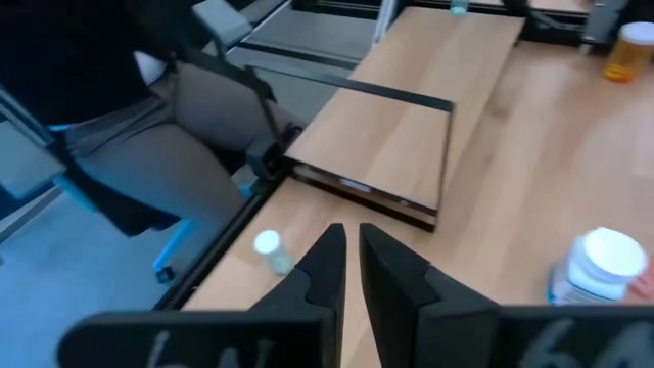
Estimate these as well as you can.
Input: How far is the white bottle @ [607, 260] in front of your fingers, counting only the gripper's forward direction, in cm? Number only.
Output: 11.1
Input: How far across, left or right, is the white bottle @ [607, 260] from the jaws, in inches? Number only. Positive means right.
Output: 7.8
